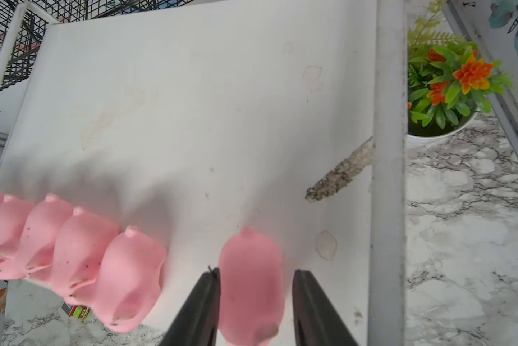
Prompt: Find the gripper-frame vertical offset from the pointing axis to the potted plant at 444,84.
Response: 2.8 centimeters up

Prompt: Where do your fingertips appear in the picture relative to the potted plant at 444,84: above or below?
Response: Below

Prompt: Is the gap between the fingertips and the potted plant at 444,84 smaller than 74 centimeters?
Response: Yes

